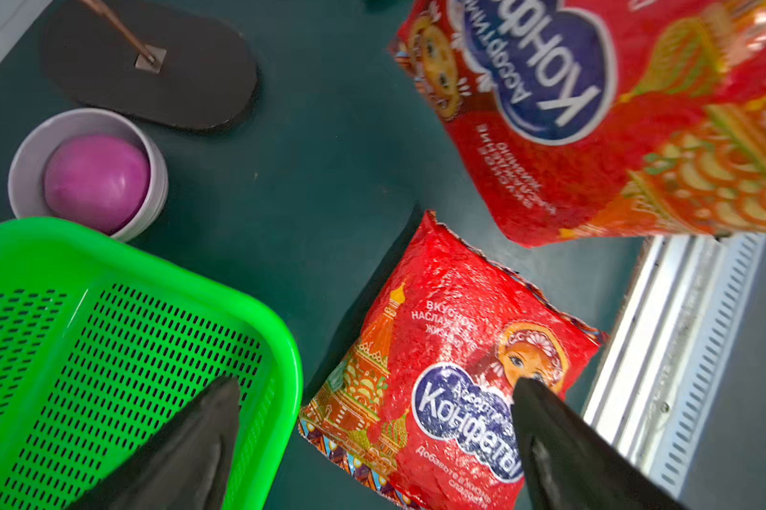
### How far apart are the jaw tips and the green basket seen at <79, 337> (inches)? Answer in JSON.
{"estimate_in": 13.9}

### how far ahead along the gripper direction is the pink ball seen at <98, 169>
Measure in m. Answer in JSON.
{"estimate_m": 0.187}

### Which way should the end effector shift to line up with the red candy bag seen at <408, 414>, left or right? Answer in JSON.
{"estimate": "right"}

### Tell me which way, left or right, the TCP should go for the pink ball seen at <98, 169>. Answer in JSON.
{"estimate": "left"}

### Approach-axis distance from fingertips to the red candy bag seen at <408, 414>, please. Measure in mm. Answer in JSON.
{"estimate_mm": 118}

